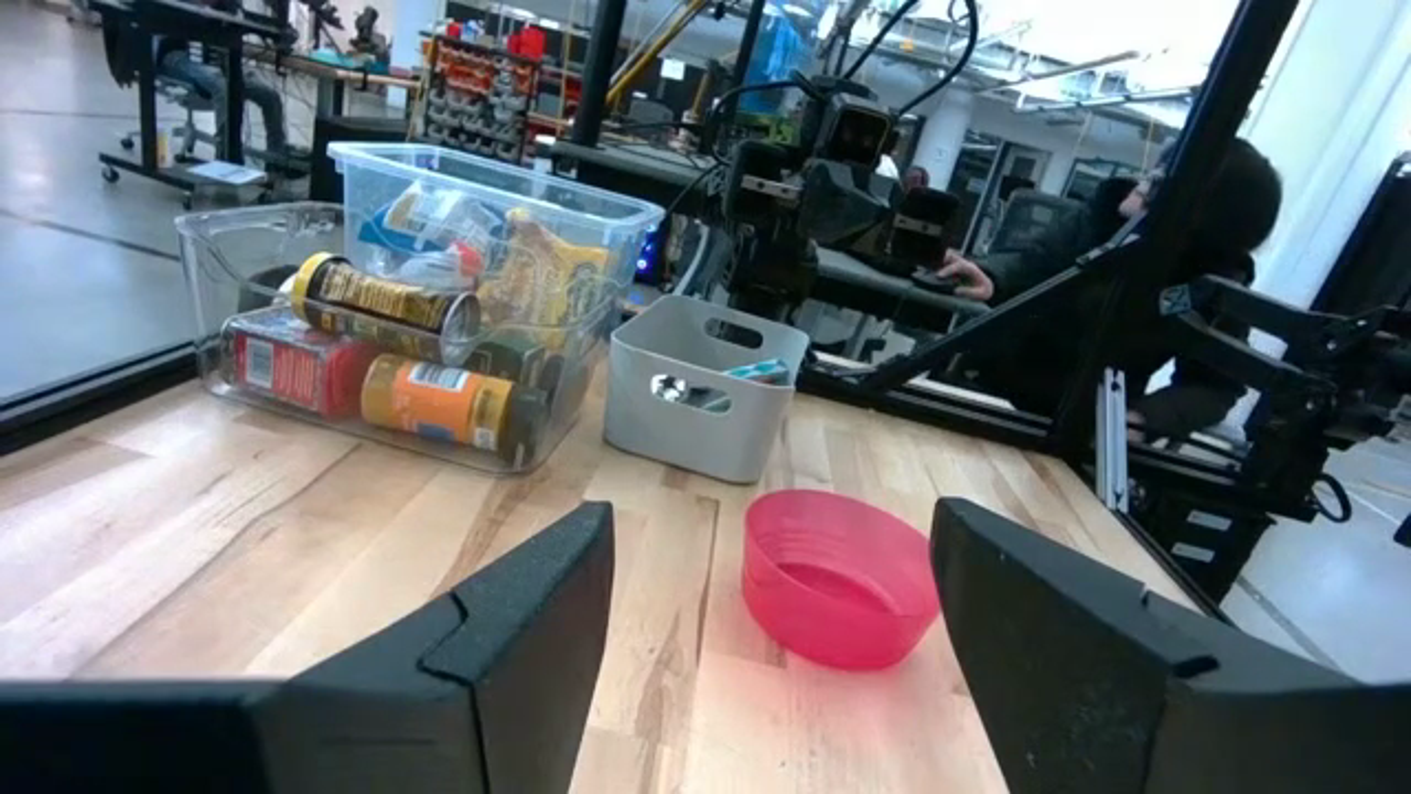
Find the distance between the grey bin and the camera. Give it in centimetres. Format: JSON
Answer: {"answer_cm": 52.1}
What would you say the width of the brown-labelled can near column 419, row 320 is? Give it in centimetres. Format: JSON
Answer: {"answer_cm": 4.1}
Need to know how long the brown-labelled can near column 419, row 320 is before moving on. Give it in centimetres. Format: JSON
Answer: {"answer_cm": 11.6}
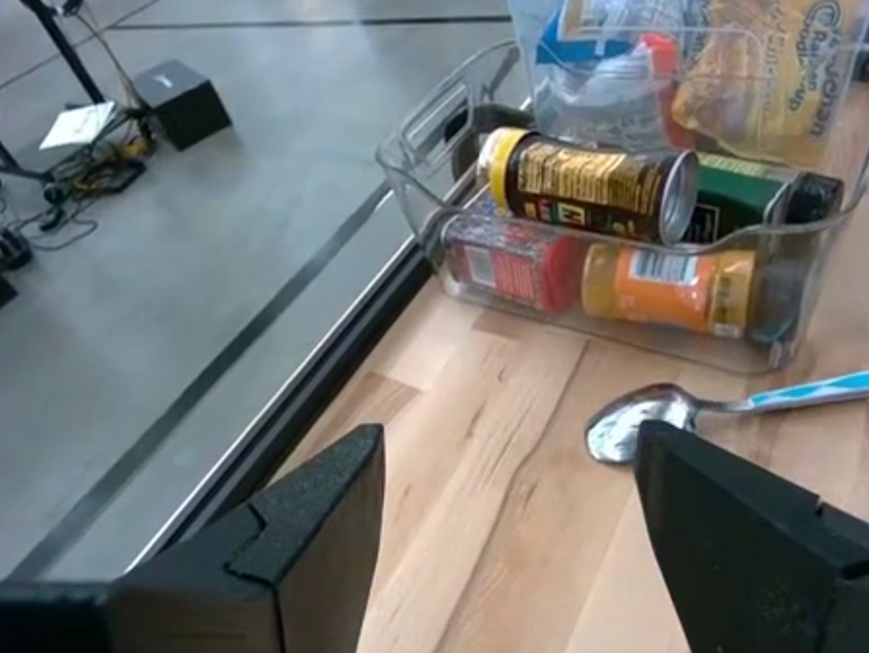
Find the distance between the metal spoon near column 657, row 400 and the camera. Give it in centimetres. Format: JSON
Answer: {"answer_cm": 33.4}
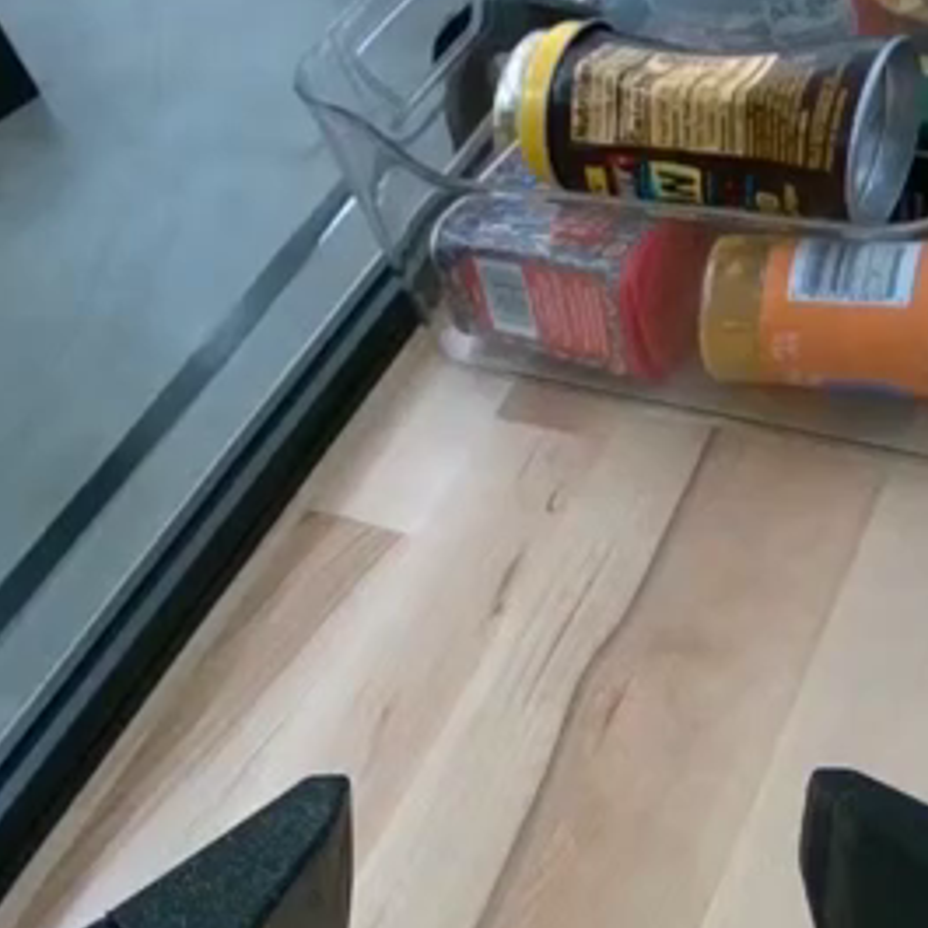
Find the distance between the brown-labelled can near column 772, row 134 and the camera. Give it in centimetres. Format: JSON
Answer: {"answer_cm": 30.2}
